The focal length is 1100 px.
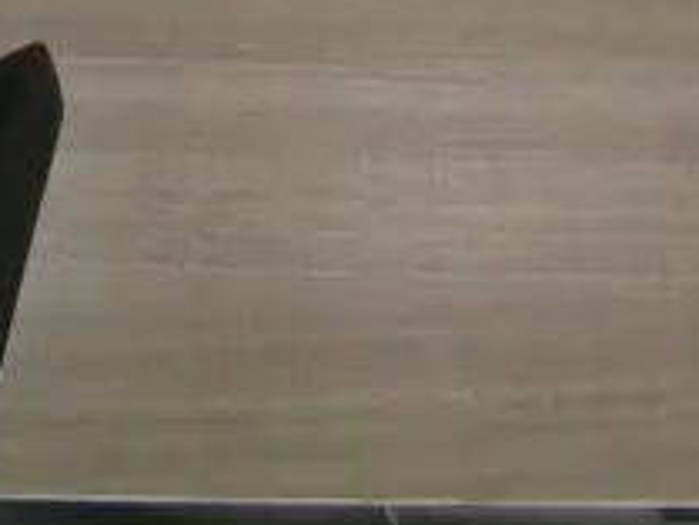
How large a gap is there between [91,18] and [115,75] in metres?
0.022

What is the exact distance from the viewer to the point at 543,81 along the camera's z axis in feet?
1.175

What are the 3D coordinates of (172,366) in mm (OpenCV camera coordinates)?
(-53, 30, 337)

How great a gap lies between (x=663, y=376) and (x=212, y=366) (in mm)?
138

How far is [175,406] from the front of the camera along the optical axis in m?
0.335

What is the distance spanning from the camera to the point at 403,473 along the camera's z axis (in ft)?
1.098

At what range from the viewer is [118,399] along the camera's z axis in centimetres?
33.5

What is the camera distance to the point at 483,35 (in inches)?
14.23

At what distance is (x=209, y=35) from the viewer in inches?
14.13

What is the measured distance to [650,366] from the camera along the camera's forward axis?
1.117ft

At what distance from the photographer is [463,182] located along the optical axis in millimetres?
351

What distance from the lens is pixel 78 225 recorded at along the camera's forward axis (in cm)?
34.5

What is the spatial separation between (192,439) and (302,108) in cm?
10.9

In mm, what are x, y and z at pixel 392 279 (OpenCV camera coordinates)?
(14, 4, 344)

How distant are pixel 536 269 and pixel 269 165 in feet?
0.298

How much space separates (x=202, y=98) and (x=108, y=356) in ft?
0.283

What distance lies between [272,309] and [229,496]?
0.056 meters

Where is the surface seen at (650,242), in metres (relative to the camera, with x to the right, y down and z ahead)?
(0.097, -0.007, 0.348)
